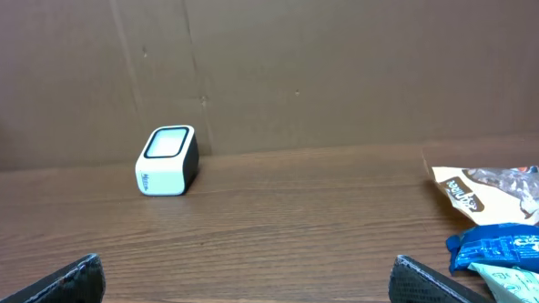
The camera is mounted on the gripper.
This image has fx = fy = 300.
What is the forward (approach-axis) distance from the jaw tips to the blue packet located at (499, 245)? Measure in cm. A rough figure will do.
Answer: 15 centimeters
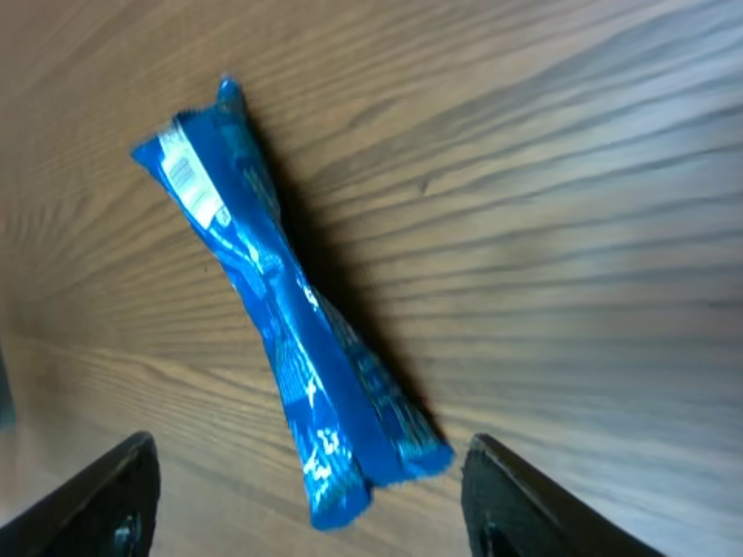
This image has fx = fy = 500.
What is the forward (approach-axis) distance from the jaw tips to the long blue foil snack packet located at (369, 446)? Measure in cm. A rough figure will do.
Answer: 7 centimeters
